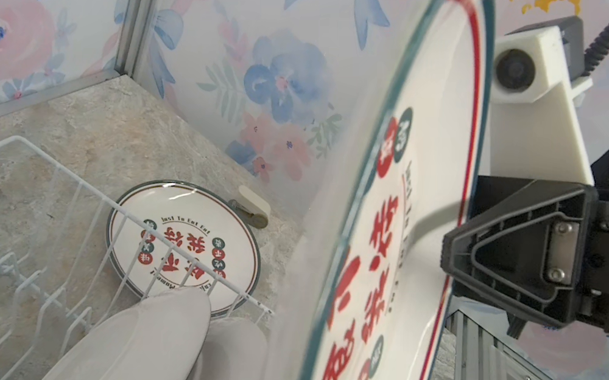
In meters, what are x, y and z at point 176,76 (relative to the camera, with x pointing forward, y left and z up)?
(0.735, 0.239, 0.195)

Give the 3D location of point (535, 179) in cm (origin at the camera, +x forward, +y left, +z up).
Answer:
(24.6, -12.5, 0.5)

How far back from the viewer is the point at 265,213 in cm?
59.7

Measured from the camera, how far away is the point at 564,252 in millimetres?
215

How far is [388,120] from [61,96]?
25.47 inches

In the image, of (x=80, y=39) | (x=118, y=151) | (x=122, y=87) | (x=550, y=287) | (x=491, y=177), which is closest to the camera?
(x=550, y=287)

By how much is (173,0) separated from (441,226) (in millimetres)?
637

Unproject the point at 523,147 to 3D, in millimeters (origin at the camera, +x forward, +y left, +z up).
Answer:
(244, -118, 21)

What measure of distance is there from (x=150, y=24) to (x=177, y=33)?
0.056m

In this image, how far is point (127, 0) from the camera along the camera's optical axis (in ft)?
2.189

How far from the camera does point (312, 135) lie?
69.5 centimetres

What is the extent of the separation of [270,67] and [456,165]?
20.81 inches

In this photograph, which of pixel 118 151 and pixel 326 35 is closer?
pixel 118 151

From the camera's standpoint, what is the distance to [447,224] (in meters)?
0.207

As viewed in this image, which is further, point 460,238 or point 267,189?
point 267,189

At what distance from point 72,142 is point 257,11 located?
335 mm

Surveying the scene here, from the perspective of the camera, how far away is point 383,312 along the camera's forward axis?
0.177 m

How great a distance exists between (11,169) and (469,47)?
512mm

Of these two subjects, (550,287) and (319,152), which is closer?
(550,287)

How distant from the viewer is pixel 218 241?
0.540 meters

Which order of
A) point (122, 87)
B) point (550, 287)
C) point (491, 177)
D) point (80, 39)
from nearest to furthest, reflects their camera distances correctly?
1. point (550, 287)
2. point (491, 177)
3. point (80, 39)
4. point (122, 87)

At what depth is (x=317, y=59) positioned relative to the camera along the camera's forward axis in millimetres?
641

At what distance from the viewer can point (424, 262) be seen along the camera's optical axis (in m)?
0.205
